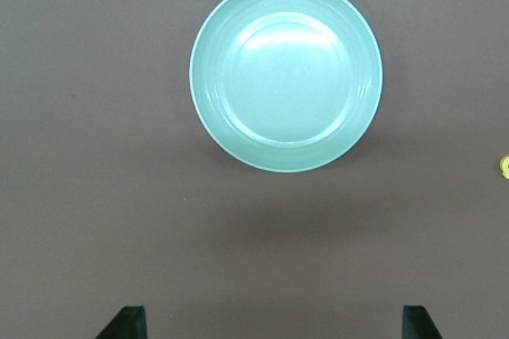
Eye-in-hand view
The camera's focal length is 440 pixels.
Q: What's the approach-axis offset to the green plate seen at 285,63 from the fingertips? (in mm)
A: Looks like 311 millimeters.
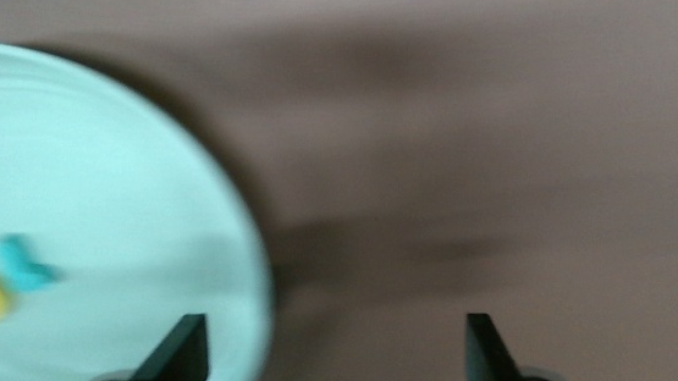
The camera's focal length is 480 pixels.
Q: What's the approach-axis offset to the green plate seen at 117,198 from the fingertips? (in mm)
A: Looks like 36 millimeters.
